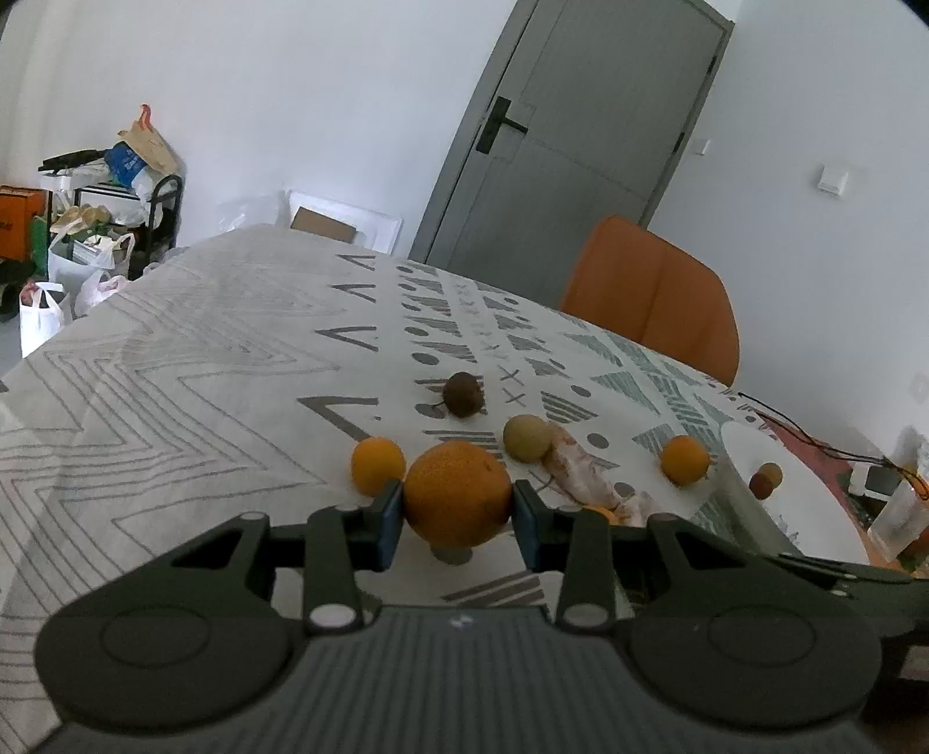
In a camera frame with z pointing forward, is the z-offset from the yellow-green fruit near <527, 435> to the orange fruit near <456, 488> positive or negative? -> negative
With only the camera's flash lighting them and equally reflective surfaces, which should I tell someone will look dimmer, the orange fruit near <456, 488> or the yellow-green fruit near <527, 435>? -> the yellow-green fruit
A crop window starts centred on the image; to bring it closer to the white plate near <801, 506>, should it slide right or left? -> right
